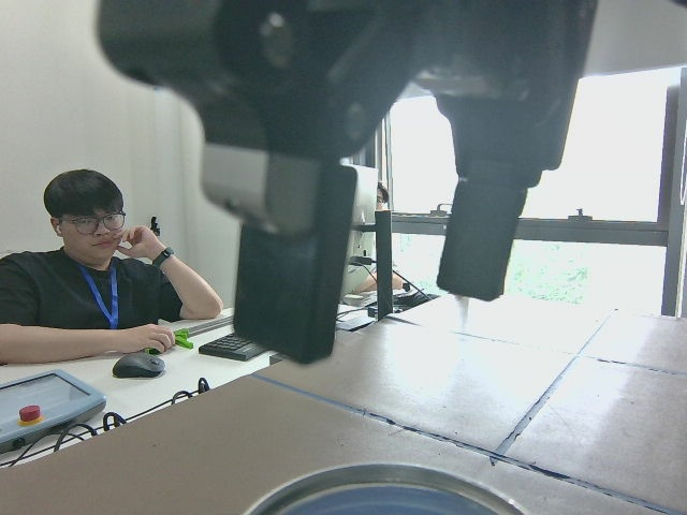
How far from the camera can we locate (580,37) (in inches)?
5.37

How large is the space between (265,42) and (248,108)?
0.014 metres

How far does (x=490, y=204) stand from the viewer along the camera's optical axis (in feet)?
0.626

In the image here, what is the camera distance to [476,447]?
56.5 cm

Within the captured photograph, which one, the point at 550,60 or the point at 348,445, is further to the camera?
the point at 348,445

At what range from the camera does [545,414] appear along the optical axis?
0.645 metres

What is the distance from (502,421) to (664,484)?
0.183 m

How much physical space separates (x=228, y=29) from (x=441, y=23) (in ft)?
0.184

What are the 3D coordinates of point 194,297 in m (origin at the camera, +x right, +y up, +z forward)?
(-0.442, -0.111, 1.479)

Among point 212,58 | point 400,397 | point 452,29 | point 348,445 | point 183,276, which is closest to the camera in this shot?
point 212,58

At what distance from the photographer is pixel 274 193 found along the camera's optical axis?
0.117 metres

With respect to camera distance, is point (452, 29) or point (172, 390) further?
point (172, 390)

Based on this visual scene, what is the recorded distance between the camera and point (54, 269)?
1291 mm

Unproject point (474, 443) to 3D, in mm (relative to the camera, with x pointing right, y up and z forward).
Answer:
(151, -211, 575)

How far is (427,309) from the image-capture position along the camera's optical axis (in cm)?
121.0

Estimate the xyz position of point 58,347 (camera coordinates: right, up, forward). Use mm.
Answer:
(-655, -199, 1144)

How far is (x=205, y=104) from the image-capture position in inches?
4.30

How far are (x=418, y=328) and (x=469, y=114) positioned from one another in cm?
89.6

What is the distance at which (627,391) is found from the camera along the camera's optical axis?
0.717 meters

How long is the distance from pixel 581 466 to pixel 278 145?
0.546 metres

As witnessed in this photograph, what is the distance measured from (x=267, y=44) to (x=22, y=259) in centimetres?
141.2

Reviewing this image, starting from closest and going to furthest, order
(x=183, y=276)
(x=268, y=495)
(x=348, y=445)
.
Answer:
1. (x=268, y=495)
2. (x=348, y=445)
3. (x=183, y=276)
